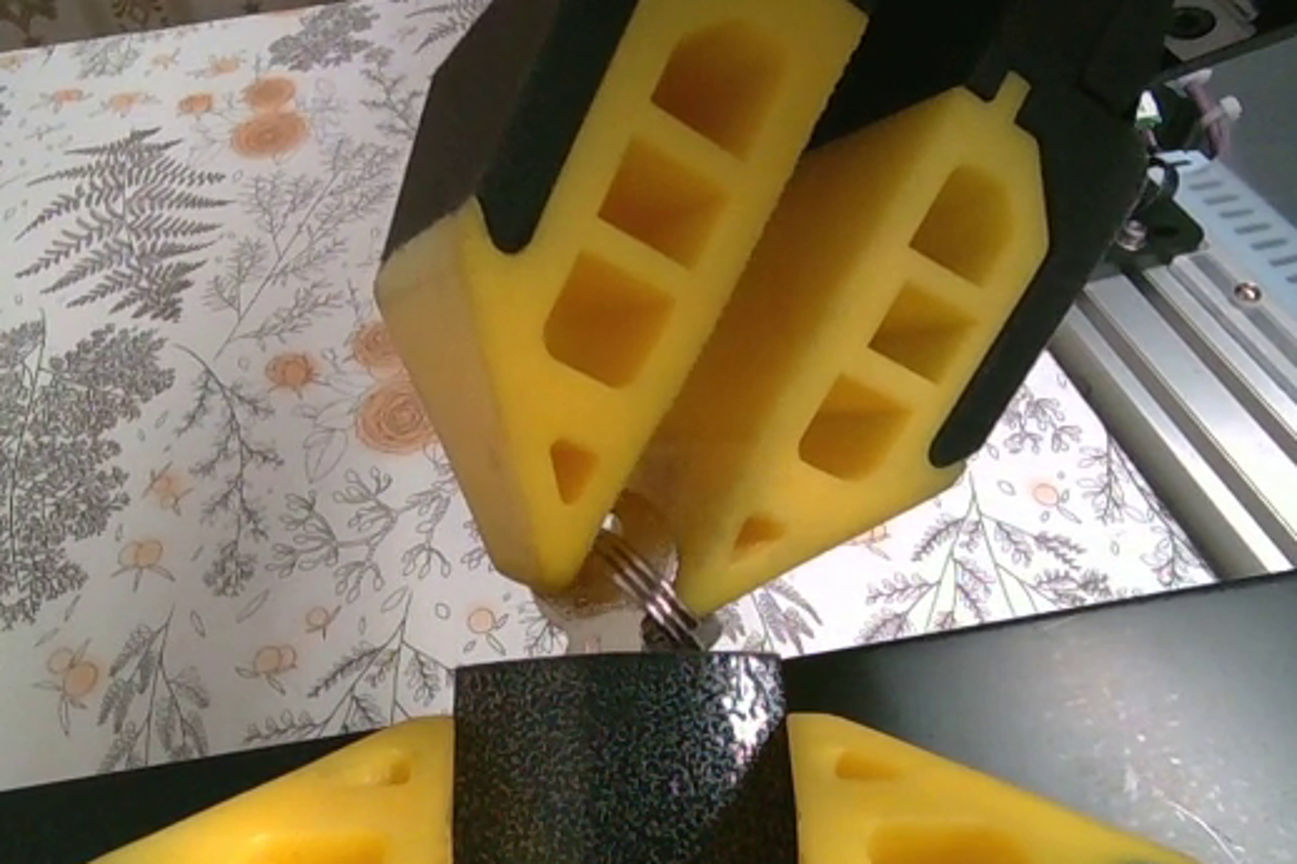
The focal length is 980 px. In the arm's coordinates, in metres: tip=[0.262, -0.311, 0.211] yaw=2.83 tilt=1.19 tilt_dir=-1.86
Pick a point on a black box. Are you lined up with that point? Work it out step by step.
Black box: at (624, 832)
Where the gripper would land if it went straight down: (623, 769)
Error right in the image ≈ 0.001 m
Error up in the image ≈ -0.008 m
Image right, in the arm's axes = (cos(yaw), sin(yaw)) = (cos(2.83), sin(2.83)) = (-0.952, 0.307)
Image up, in the arm's axes = (-sin(yaw), cos(yaw)) = (-0.307, -0.952)
Move = error right × image right + error up × image up = 0.001 × (-0.952, 0.307) + (-0.008) × (-0.307, -0.952) = (0.002, 0.008) m
Target = tip + move = (0.262, -0.311) + (0.002, 0.008) = (0.264, -0.303) m
Length of the move = √(0.002² + 0.008²) = 0.008 m
Lined up (within 0.02 m)? 0.008 < 0.02, so yes
